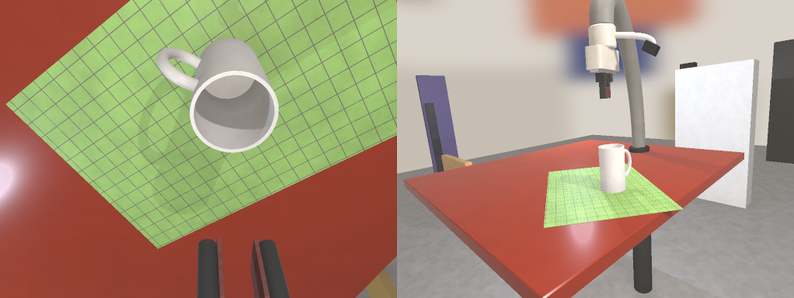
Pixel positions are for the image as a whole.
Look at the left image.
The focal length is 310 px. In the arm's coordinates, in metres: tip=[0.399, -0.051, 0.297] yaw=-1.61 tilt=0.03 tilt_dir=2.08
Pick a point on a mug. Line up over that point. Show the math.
Mug: at (227, 99)
Where the gripper would land: (221, 82)
Gap right in the picture ~ 0.007 m
Gap up in the picture ~ -0.019 m
Picture right, in the arm's axes = (cos(yaw), sin(yaw)) = (cos(-1.61), sin(-1.61)) = (-0.039, -0.999)
Picture up, in the arm's axes = (-sin(yaw), cos(yaw)) = (0.999, -0.039)
Move = gap right * picture right + gap up * picture up = 0.007 * (-0.039, -0.999) + (-0.019) * (0.999, -0.039) = (-0.019, -0.006) m
Goal = tip + move = (0.399, -0.051) + (-0.019, -0.006) = (0.380, -0.057) m
Distance to move = sqrt((-0.019)**2 + (-0.006)**2) = 0.01992 m
Lined up before the move (within 0.02 m)? 0.01992 < 0.02, so yes
